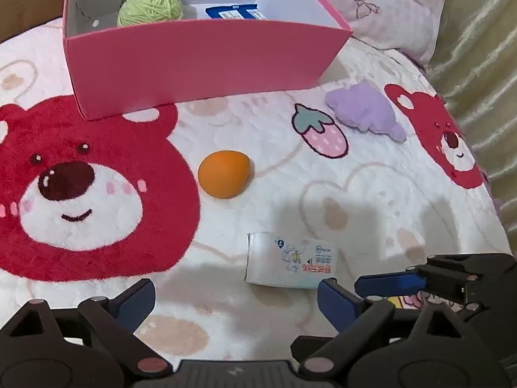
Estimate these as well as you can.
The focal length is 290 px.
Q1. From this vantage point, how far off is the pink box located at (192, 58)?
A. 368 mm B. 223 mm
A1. B

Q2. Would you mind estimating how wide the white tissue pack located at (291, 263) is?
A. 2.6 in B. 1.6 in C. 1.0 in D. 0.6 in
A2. B

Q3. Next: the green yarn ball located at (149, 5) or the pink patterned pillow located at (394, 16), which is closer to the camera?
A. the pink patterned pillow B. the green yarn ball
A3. B

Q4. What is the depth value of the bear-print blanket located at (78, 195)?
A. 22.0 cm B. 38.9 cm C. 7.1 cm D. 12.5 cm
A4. A

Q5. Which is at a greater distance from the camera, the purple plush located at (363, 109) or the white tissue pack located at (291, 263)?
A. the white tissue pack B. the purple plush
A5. B

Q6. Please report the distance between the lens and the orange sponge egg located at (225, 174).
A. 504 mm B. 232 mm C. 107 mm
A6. B

